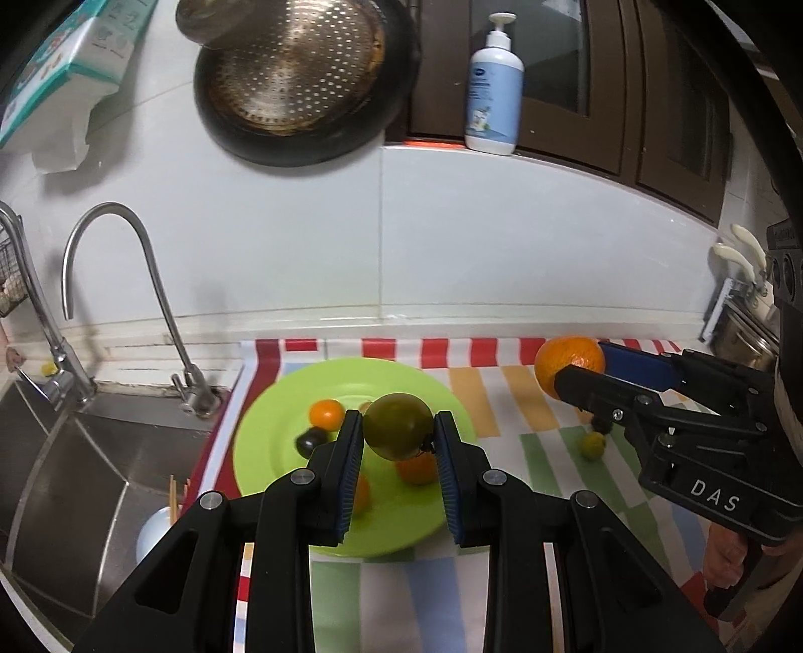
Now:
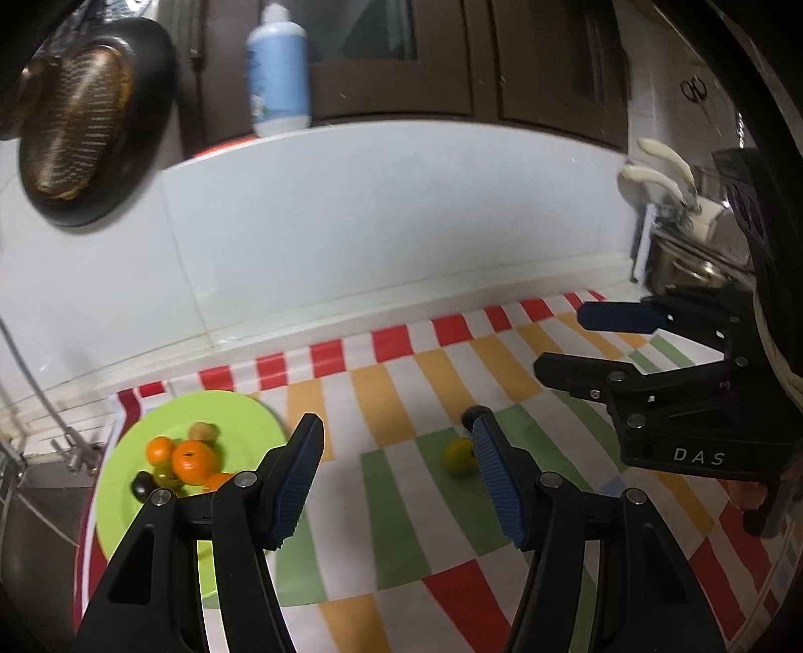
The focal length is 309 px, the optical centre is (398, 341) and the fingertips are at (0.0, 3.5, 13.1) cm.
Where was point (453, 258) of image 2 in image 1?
[586, 293]
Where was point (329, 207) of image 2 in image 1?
[517, 229]
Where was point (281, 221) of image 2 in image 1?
[478, 228]
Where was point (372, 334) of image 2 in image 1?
[520, 340]
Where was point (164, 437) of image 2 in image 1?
[335, 401]
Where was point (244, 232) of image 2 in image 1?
[446, 228]
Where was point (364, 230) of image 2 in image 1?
[536, 255]
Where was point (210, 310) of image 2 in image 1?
[389, 285]
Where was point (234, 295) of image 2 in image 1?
[419, 279]
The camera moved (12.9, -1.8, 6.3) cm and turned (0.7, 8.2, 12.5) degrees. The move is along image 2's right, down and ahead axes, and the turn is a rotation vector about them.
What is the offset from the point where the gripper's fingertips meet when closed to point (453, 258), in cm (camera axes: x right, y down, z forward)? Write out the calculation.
In image 1: (586, 293)
Lens distortion: too large to triangulate
Estimated depth ≈ 35.2 cm
Right of the camera ≈ 6.5 cm
Down from the camera ≈ -9.8 cm
Offset = (right, down, depth) - fingertips = (6.5, -9.8, 35.2) - (0.0, 3.5, 13.1) = (6.5, -13.3, 22.1) cm
Would closing now pinch that exact spot? no
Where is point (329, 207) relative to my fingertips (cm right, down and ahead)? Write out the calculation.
In image 1: (517, 229)
Lens distortion: too large to triangulate
Estimated depth ≈ 27.5 cm
Right of the camera ≈ -6.7 cm
Down from the camera ≈ -12.9 cm
Offset = (right, down, depth) - fingertips = (-6.7, -12.9, 27.5) - (0.0, 3.5, 13.1) = (-6.7, -16.4, 14.4) cm
Would closing now pinch that exact spot? no
